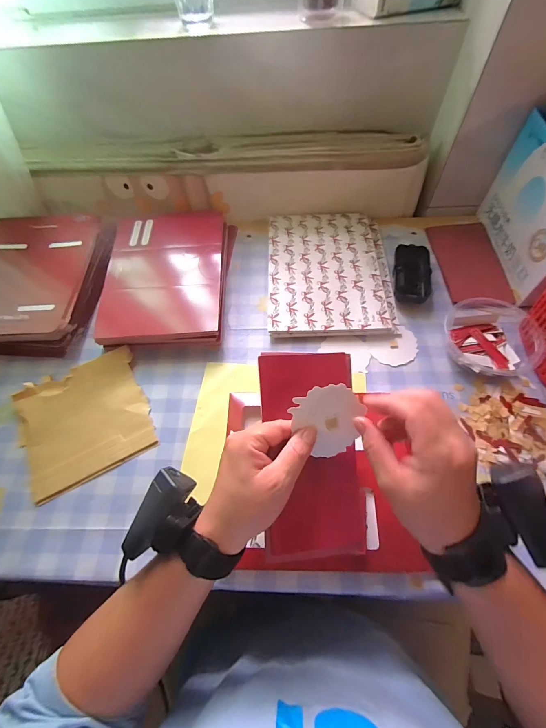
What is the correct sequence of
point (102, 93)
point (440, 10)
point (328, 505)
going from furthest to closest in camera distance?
point (102, 93) > point (440, 10) > point (328, 505)

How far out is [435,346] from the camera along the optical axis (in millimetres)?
447

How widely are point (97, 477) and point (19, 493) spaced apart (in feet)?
0.274

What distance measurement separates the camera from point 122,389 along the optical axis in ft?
1.389

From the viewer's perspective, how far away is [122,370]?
43.4cm

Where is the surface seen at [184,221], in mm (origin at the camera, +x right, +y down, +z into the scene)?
(-167, -268, 603)

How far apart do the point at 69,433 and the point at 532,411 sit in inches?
22.56

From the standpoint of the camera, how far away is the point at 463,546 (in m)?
0.222

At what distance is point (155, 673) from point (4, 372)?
1.353 ft

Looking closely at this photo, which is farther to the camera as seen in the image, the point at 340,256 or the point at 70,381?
the point at 340,256

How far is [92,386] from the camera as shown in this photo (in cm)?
42.4

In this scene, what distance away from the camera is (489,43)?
1.342 feet

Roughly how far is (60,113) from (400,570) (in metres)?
0.816

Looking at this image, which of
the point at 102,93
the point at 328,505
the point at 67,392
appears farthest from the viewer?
the point at 102,93

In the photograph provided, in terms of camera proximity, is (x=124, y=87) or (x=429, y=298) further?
(x=124, y=87)

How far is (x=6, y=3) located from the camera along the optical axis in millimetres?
517

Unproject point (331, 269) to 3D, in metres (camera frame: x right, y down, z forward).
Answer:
(0.094, -0.151, 0.511)

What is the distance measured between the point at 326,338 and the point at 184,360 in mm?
204

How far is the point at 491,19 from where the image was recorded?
40.3 cm

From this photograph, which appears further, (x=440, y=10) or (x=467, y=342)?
(x=440, y=10)

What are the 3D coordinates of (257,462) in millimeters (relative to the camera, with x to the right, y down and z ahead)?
(-12, 79, 249)

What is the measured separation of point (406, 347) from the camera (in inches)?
17.56

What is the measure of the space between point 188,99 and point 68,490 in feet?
2.165
